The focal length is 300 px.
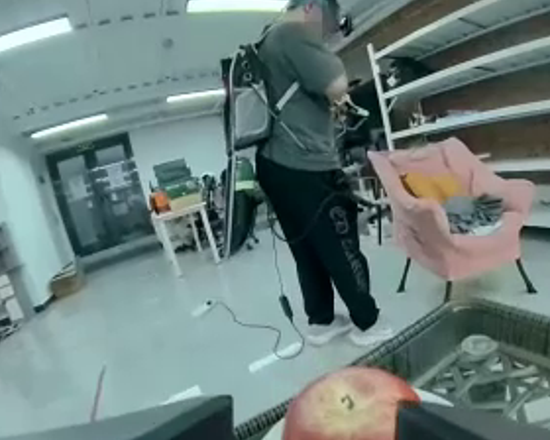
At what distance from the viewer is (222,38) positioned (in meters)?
3.52

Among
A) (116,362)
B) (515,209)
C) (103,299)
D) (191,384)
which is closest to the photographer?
(515,209)

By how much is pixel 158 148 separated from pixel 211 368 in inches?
199.73

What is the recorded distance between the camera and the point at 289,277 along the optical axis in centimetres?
232.1

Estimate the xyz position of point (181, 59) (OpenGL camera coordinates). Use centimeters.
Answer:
(-131.1, 220.6, -385.5)

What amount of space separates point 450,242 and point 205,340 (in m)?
1.46

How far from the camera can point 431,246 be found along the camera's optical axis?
115.6 centimetres

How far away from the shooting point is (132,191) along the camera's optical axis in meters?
5.60

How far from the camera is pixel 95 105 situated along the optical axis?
13.706 ft

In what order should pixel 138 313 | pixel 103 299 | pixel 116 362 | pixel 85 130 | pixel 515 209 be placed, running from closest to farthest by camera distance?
1. pixel 515 209
2. pixel 116 362
3. pixel 138 313
4. pixel 103 299
5. pixel 85 130

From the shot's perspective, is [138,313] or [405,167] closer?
[405,167]

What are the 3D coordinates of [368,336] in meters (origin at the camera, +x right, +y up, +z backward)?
(0.401, -0.509, -1.180)

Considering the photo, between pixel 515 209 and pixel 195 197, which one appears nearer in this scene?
pixel 515 209

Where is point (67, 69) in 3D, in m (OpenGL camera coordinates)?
(-2.468, 1.796, -3.047)

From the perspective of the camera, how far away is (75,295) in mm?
3686

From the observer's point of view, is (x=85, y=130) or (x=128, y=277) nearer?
(x=128, y=277)

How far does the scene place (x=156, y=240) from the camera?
573.0 centimetres

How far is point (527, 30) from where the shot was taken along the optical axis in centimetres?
168.4

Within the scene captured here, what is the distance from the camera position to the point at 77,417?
1.21 m

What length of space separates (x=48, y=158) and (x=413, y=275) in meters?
6.51

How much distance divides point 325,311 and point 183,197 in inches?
89.83

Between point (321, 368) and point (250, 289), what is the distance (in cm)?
120.1

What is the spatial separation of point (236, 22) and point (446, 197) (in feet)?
10.39
